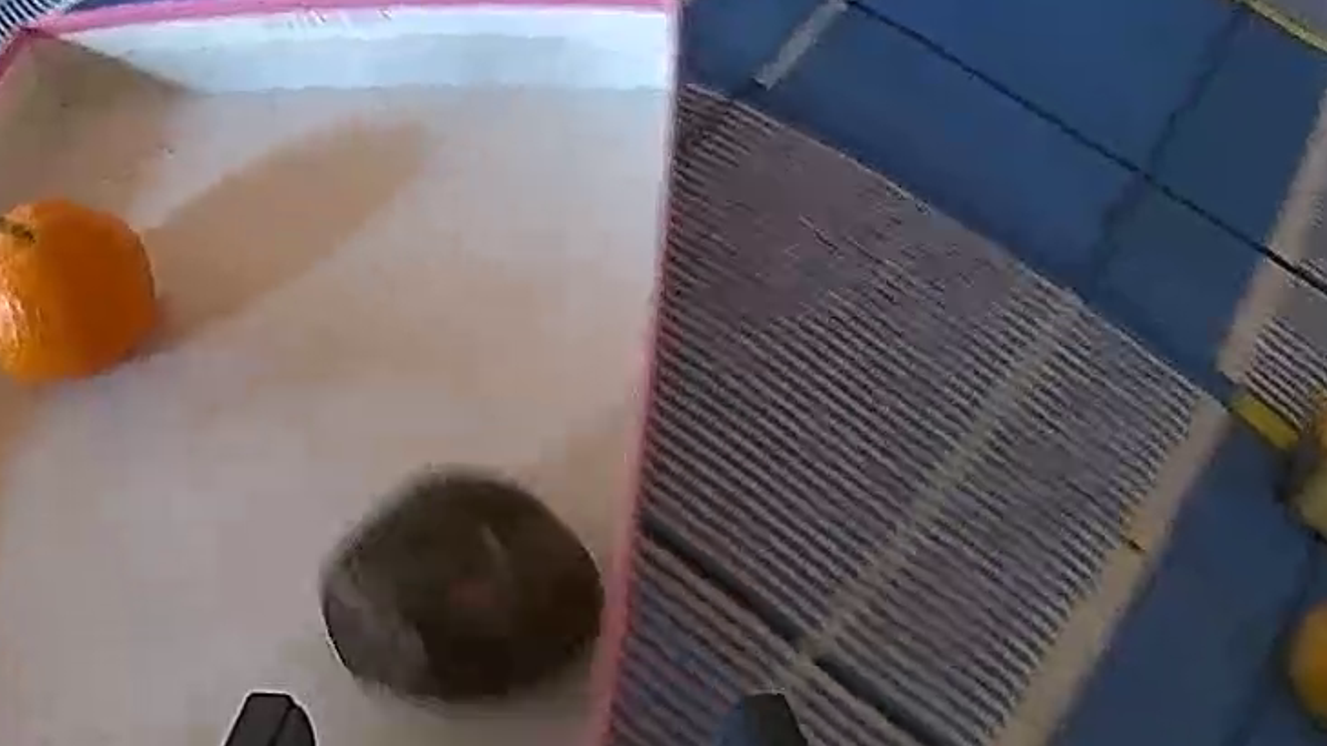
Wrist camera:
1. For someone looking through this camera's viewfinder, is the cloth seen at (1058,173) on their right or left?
Right.
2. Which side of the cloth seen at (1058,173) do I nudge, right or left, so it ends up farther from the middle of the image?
Left.
